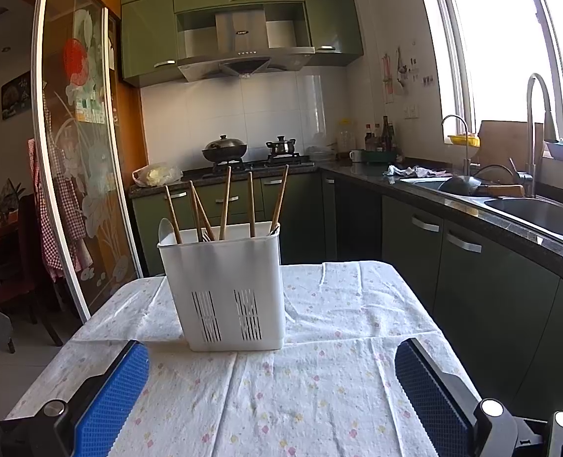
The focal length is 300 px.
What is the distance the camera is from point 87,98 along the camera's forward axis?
1.316 meters

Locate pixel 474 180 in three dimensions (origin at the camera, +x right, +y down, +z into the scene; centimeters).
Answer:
(68.9, -18.8, 92.2)

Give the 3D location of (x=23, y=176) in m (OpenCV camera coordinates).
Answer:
(-2.423, -0.585, 2.088)

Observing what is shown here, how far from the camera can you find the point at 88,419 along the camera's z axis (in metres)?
0.058

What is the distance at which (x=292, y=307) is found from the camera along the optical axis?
47.5 cm

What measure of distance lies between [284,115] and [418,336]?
90.81 inches

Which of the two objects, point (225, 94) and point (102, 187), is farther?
point (225, 94)

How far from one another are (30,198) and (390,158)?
2.258m

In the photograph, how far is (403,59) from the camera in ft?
5.289

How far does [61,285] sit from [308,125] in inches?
93.87

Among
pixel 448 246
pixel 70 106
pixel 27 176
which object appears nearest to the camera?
pixel 448 246

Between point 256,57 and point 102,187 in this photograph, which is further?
point 256,57

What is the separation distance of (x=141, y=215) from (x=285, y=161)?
1060 mm

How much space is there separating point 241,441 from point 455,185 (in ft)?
3.386

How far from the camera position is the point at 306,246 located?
2134 millimetres

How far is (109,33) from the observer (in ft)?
5.026

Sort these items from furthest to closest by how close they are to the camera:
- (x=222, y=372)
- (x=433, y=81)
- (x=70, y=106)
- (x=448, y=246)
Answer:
(x=433, y=81) → (x=70, y=106) → (x=448, y=246) → (x=222, y=372)

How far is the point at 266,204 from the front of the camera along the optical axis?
6.556ft

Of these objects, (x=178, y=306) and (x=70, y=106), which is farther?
(x=70, y=106)

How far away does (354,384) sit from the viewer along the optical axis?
0.987ft

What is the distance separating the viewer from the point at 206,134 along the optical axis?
2331 millimetres

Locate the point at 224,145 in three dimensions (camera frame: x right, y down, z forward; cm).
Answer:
(-38.6, -57.4, 201.5)

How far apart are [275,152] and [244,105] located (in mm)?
533
